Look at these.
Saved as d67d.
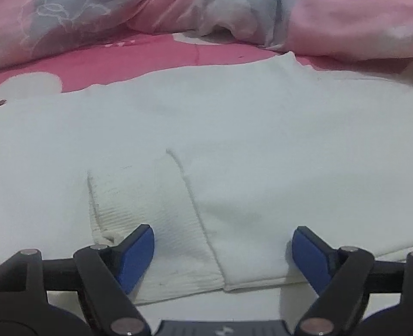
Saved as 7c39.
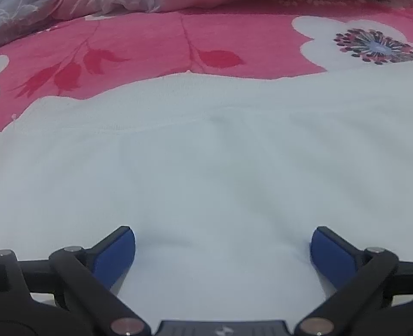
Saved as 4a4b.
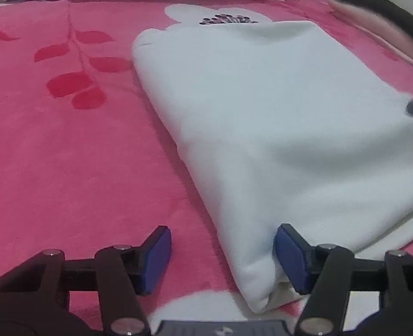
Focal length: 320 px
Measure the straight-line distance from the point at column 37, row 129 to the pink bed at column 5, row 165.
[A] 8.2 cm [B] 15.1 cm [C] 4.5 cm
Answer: [C] 4.5 cm
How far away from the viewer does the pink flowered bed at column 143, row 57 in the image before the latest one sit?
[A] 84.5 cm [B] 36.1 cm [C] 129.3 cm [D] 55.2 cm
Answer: [B] 36.1 cm
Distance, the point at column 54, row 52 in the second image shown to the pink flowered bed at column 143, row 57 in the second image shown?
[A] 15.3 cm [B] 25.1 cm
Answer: [A] 15.3 cm
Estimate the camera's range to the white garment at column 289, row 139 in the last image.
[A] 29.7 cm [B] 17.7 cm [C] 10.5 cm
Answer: [B] 17.7 cm
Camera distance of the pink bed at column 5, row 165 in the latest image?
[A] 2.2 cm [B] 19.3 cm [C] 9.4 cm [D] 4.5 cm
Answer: [B] 19.3 cm
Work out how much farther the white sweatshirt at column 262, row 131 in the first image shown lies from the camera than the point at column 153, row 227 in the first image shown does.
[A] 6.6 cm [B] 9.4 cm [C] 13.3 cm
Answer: [A] 6.6 cm
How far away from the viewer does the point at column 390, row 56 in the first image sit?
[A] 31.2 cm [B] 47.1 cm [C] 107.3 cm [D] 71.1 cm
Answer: [A] 31.2 cm
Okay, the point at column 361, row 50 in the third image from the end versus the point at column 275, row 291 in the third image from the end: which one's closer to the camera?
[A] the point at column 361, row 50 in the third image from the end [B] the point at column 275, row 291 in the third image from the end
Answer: [B] the point at column 275, row 291 in the third image from the end
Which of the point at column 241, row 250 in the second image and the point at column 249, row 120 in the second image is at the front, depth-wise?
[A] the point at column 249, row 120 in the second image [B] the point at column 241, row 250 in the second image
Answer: [B] the point at column 241, row 250 in the second image
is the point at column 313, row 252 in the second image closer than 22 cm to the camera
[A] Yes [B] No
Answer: [A] Yes
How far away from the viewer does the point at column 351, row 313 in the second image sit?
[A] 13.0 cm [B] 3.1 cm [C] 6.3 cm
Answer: [C] 6.3 cm
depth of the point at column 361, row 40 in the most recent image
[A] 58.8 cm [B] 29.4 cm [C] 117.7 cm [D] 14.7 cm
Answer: [A] 58.8 cm
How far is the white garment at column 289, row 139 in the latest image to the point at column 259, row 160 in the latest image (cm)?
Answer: 2.4 cm.
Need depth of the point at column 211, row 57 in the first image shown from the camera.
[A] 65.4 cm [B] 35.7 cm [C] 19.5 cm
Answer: [B] 35.7 cm
